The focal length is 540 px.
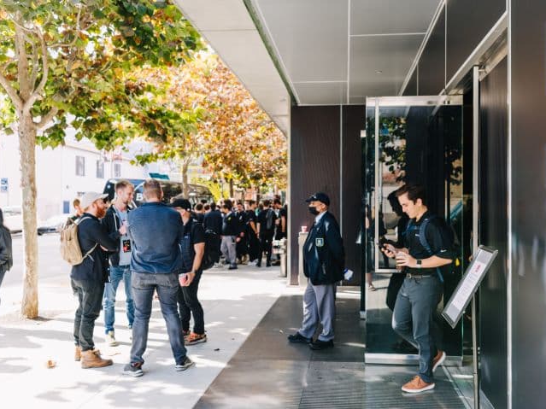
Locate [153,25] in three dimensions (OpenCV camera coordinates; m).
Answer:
(-2.04, -3.06, 9.29)

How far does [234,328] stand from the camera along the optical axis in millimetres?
7965

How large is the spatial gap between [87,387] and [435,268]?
11.9ft

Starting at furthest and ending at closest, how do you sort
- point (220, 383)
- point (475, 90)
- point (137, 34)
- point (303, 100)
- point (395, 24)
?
point (303, 100) → point (137, 34) → point (395, 24) → point (220, 383) → point (475, 90)

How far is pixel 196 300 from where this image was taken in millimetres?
6944

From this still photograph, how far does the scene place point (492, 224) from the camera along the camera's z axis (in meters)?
4.26

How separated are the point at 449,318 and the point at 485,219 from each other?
3.64 ft

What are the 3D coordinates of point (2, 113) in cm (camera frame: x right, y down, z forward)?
(-529, -179, 1074)

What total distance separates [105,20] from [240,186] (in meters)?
24.4

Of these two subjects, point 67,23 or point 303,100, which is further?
point 303,100

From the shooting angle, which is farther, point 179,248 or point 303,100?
point 303,100

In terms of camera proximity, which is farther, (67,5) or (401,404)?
(67,5)

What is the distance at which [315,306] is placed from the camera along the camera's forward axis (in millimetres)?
6985

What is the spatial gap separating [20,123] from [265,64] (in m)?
4.11

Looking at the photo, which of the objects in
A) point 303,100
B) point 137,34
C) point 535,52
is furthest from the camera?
point 303,100

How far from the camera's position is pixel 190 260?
6711 millimetres

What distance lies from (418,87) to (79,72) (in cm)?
563

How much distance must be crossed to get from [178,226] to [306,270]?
1.87m

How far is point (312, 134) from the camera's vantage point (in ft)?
39.2

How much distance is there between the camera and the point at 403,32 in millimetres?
6996

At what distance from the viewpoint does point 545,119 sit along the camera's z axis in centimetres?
287

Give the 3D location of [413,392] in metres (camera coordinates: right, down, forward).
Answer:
(1.36, 1.82, 5.21)

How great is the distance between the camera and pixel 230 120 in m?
23.2
